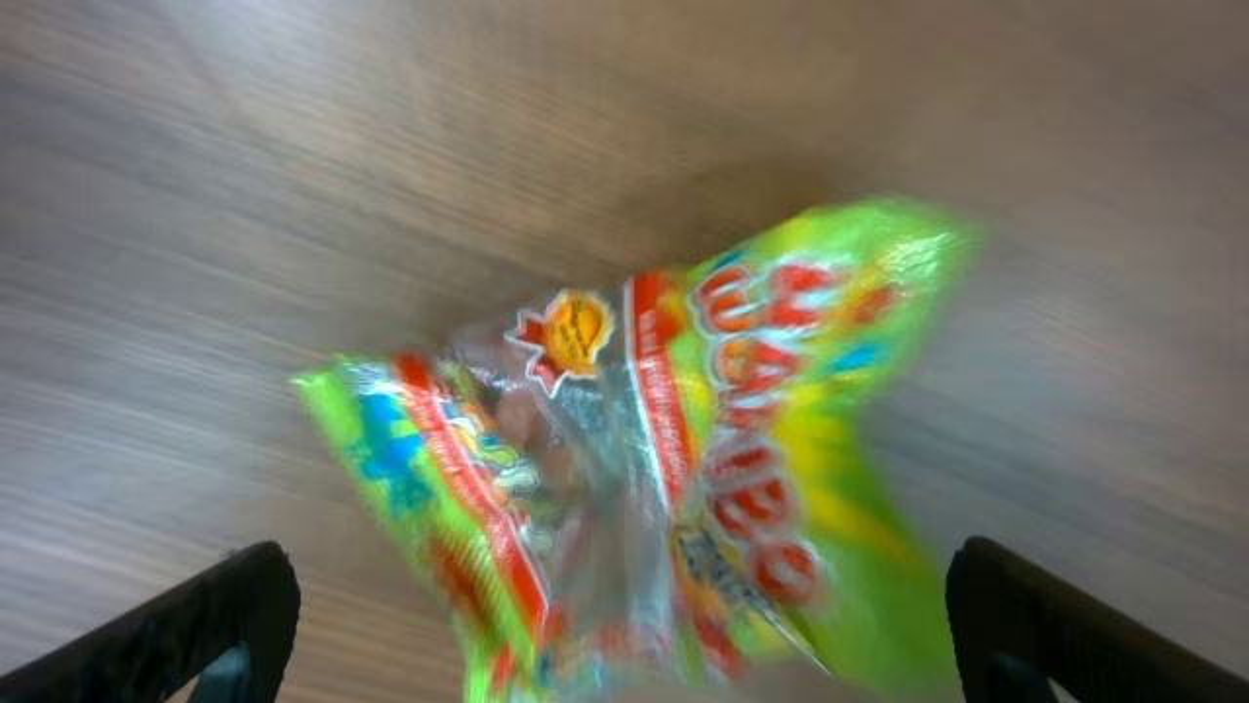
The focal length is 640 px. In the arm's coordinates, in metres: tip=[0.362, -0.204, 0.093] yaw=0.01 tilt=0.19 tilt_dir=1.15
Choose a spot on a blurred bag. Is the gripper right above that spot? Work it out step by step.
Blurred bag: at (664, 450)
Spot straight below the gripper: (601, 408)
Gap right in the image ~ 0.016 m
Gap up in the image ~ -0.010 m
Image right, in the arm's axes = (cos(yaw), sin(yaw)) = (cos(0.01), sin(0.01)) = (1.000, 0.010)
Image up, in the arm's axes = (-sin(yaw), cos(yaw)) = (-0.010, 1.000)
Move = gap right * image right + gap up * image up = 0.016 * (1.000, 0.010) + (-0.010) * (-0.010, 1.000) = (0.016, -0.010) m
Goal = tip + move = (0.362, -0.204) + (0.016, -0.010) = (0.378, -0.214) m
Length of the move = sqrt(0.016**2 + (-0.010)**2) = 0.019 m
Lined up (within 0.02 m)? 0.019 < 0.02, so yes
